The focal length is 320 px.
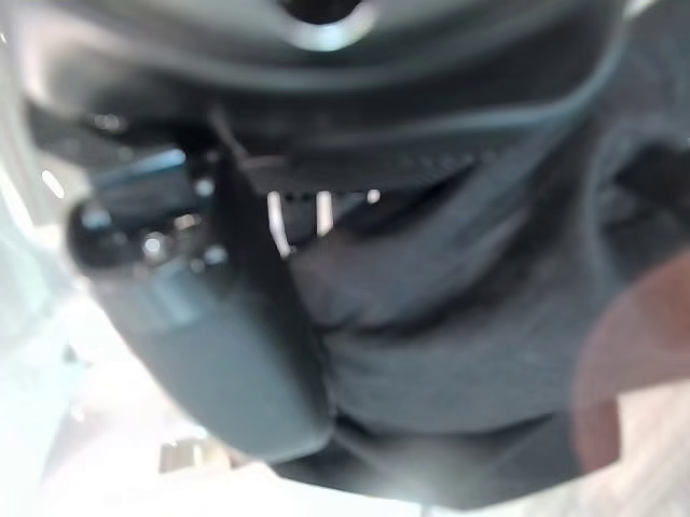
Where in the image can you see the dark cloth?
(453, 312)

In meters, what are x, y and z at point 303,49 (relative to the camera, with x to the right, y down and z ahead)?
(-0.006, -0.031, 0.045)

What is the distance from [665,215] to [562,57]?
71mm

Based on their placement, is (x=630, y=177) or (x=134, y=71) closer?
(x=134, y=71)

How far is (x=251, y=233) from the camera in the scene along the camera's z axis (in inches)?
2.68

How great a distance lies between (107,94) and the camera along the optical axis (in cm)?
4.8

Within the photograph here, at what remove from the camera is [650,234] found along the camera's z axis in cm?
8.9

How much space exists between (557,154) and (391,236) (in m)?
0.05

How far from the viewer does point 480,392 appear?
103mm

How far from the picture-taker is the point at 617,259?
8.9 cm

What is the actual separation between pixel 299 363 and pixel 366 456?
6.5 centimetres

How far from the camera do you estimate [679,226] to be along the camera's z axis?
88mm

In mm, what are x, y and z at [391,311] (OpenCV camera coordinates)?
(14, 12, 94)

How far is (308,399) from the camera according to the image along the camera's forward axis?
89 mm

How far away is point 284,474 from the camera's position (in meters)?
0.13

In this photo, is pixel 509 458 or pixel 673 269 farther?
pixel 509 458

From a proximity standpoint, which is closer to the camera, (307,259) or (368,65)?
(368,65)
